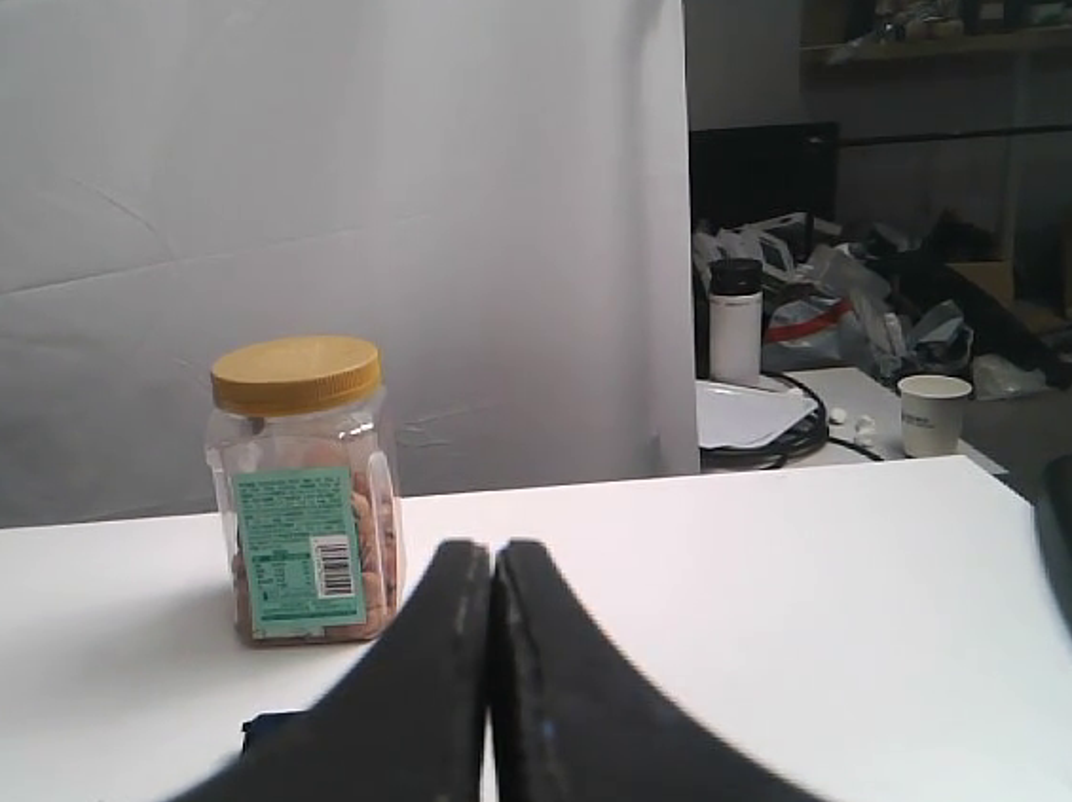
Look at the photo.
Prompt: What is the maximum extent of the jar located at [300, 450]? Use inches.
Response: 7.3

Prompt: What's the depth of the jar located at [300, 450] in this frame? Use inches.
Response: 20.4

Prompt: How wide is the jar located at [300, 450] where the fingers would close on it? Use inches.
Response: 4.1

